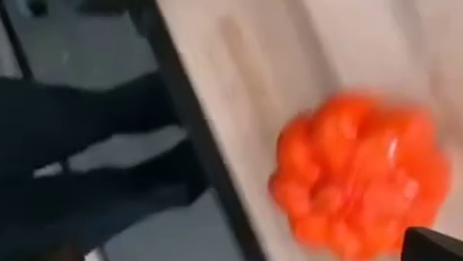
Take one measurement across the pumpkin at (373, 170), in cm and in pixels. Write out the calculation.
Actual size ≈ 7.3 cm
Edge pixels: (286, 214), (436, 139)
Apparent size = √((436 - 286)² + (214 - 139)²) = 168 px
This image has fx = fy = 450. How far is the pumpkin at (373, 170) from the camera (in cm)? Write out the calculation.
Distance = focal length · actual size / apparent size = 450 · 7.3 / 168 = 19.6 cm
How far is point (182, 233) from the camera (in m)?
1.621
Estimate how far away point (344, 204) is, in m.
0.194
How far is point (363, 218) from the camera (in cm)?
19.2
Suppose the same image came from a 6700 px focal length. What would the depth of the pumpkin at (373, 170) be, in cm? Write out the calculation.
Distance = focal length · actual size / apparent size = 6700 · 7.3 / 168 = 291.1 cm
